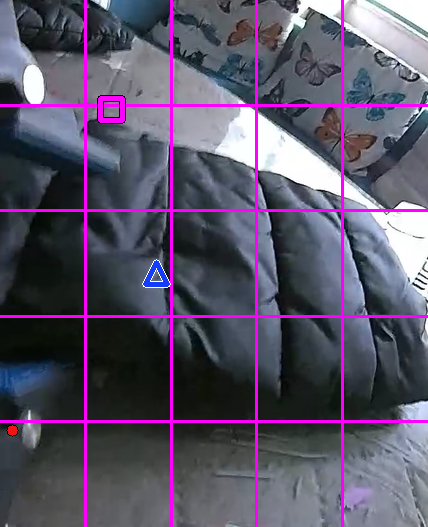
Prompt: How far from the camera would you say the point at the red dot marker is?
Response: about 0.07 m

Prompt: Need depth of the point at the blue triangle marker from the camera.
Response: about 0.12 m

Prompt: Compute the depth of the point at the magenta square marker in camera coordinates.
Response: about 0.27 m

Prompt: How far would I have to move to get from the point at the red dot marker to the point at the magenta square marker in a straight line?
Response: about 0.25 m

